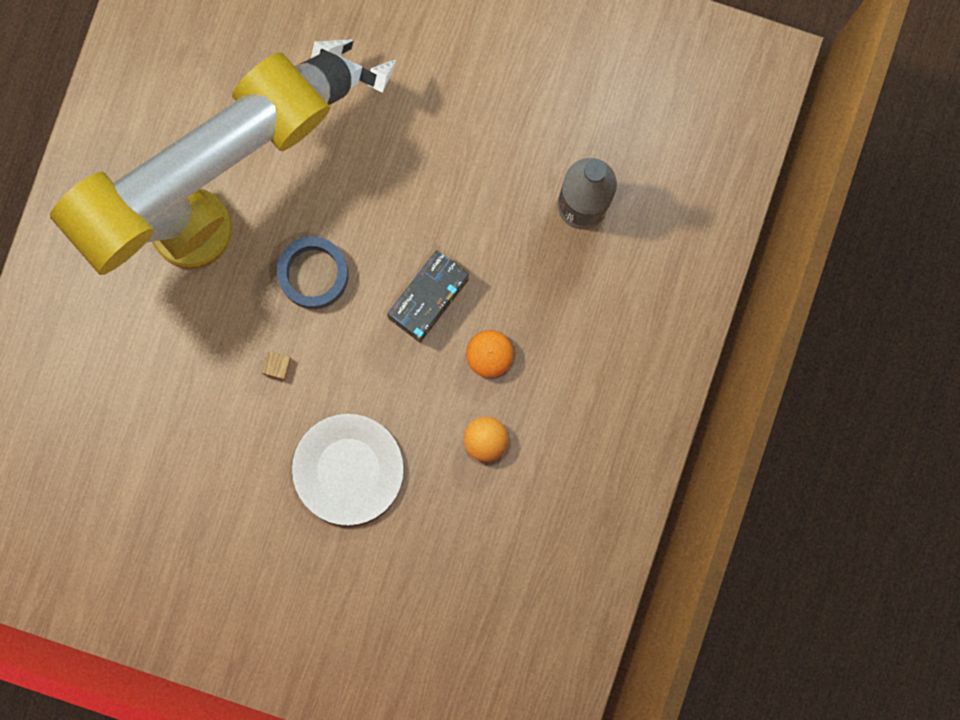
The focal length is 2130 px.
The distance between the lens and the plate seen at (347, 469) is 3.17 metres.
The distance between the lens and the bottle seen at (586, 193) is 2.99 metres.
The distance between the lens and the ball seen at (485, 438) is 3.12 metres.
